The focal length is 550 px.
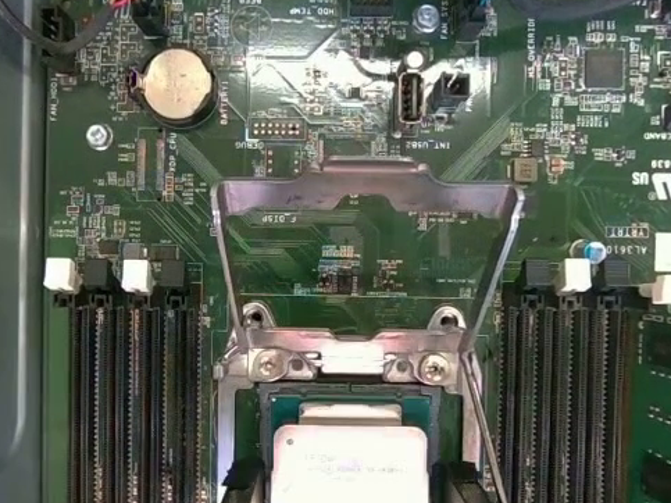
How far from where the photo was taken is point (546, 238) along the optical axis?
0.530ft

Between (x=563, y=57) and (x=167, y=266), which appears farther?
(x=563, y=57)

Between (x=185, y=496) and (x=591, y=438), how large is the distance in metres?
0.118

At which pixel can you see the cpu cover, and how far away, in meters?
(368, 182), 0.158 meters

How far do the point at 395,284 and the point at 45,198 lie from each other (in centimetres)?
10.6

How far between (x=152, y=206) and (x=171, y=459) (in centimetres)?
7.4

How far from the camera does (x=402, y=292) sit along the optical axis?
6.31 inches

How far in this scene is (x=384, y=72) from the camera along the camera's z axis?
6.36 inches

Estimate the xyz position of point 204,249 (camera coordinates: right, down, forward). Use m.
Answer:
(-0.038, -0.001, 0.159)

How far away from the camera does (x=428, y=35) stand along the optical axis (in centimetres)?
16.2

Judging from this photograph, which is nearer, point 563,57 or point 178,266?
point 178,266

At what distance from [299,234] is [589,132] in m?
0.089

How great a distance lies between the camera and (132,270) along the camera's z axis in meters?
0.141

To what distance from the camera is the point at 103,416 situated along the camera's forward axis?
15.5 centimetres

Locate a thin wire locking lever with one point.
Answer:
(486, 441)

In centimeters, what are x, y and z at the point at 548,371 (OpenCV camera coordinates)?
(6.0, 3.4, 15.8)

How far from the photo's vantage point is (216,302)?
0.159m

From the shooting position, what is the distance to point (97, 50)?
0.524 ft
